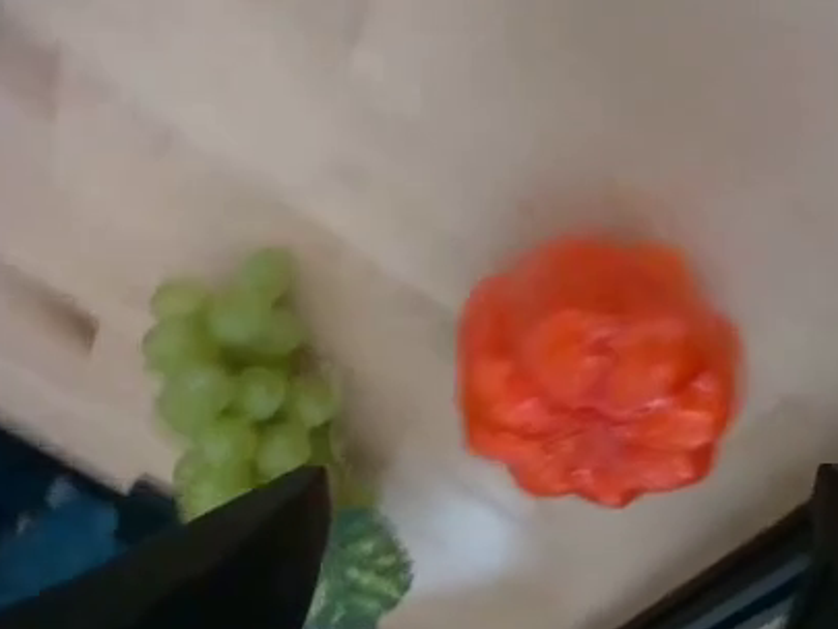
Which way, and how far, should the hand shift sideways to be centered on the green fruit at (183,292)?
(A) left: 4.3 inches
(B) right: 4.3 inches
A
